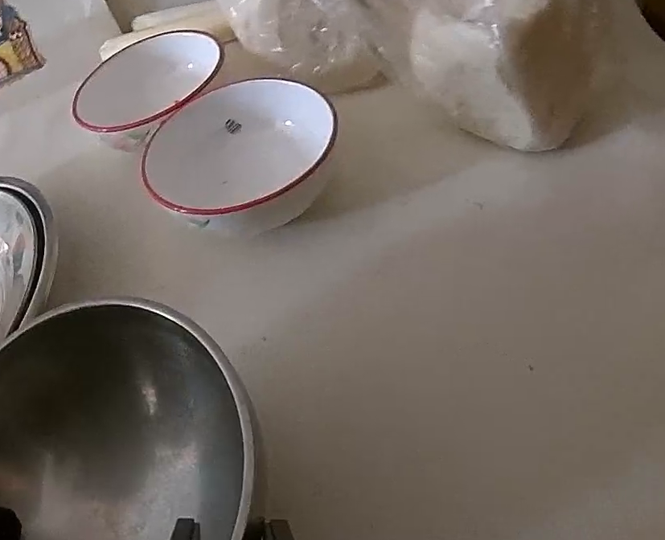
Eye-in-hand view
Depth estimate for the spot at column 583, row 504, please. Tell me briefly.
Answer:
About 7.0 inches from the camera.
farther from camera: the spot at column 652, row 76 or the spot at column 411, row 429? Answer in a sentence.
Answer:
The spot at column 652, row 76 is farther.
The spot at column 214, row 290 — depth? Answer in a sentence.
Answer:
Its depth is about 10.1 inches.
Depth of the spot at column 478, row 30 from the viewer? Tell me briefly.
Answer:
Somewhere near 8.5 inches.
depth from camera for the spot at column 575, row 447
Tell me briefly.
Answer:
Somewhere near 7.5 inches.
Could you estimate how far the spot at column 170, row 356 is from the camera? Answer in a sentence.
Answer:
The spot at column 170, row 356 sits about 6.6 inches away.
